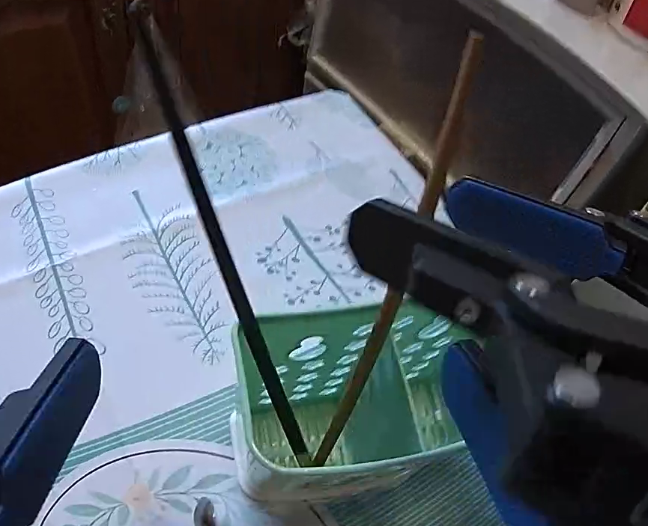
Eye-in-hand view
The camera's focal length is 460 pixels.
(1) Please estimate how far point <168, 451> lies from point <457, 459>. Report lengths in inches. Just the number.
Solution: 7.1
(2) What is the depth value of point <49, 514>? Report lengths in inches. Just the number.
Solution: 8.1
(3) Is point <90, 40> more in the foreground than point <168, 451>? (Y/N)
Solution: N
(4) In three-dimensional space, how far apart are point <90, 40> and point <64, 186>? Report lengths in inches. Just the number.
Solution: 15.3
